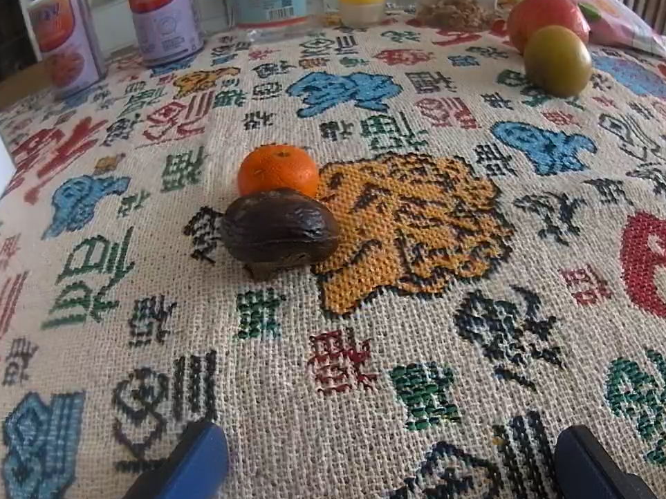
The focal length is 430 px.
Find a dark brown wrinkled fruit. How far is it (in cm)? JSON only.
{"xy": [272, 229], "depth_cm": 13.0}
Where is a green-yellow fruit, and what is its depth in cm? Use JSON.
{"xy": [556, 57], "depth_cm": 23.0}
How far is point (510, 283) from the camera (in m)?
0.15
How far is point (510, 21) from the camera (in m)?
0.28
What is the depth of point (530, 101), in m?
0.24
